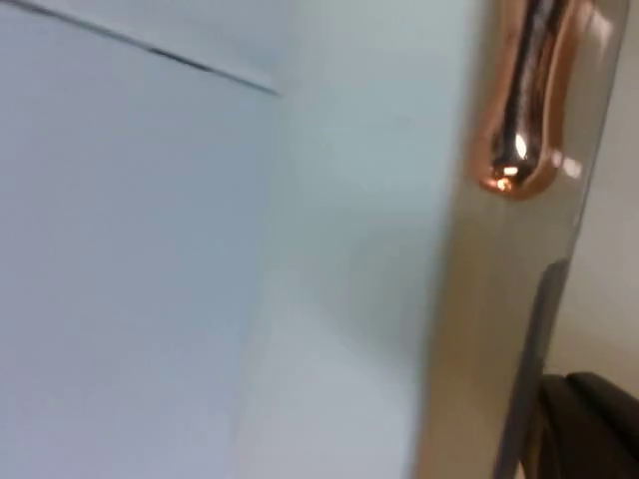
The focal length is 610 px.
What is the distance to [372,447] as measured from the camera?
431mm

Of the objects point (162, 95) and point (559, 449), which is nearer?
point (559, 449)

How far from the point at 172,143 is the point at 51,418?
188 mm

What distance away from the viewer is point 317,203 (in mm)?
442

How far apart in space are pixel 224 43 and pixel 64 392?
0.795 ft

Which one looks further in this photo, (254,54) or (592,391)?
(254,54)

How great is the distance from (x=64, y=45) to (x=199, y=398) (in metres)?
0.270

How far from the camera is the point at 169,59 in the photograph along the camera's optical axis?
0.368 metres

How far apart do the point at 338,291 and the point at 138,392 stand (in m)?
0.157

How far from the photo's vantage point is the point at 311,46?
1.435 feet

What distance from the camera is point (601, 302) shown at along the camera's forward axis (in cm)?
34.0

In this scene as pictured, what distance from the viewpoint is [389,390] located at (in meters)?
0.413

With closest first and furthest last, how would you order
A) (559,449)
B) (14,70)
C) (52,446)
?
(559,449) < (14,70) < (52,446)

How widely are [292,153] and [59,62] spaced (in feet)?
0.579

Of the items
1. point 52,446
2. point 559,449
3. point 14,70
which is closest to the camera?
point 559,449

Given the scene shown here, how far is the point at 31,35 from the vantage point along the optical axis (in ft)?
1.017

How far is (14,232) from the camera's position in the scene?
33.3cm

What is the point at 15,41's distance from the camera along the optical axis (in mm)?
306

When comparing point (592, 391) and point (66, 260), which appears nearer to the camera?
point (592, 391)

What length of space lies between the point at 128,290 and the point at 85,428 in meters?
0.097

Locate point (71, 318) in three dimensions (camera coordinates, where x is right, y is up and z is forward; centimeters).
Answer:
(-15.3, -4.2, 37.5)

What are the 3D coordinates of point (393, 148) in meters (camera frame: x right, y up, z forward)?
(0.045, 0.065, 0.390)

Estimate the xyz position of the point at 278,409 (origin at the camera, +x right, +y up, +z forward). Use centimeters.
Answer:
(-3.7, -12.8, 49.5)
